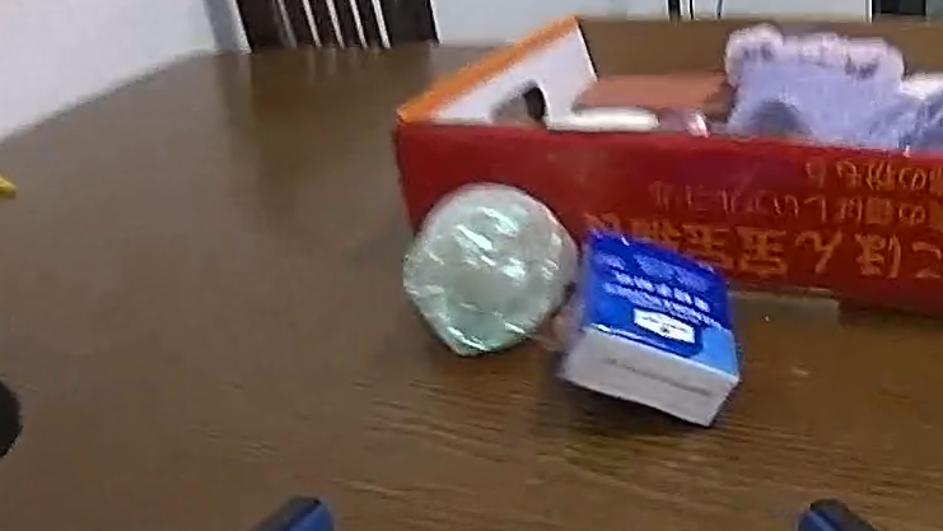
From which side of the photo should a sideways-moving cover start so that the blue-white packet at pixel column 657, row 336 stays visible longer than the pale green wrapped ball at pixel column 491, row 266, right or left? left
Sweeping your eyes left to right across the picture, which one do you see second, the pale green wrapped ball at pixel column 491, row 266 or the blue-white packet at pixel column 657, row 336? the blue-white packet
